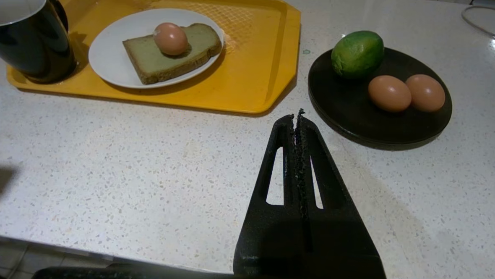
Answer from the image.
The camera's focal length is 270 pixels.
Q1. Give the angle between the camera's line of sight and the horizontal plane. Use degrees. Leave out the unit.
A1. 55

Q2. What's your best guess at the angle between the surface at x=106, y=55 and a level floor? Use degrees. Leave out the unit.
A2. 9

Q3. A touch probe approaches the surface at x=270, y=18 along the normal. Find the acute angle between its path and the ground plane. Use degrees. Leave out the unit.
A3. 88

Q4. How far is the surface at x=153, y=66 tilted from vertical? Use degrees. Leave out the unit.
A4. 82

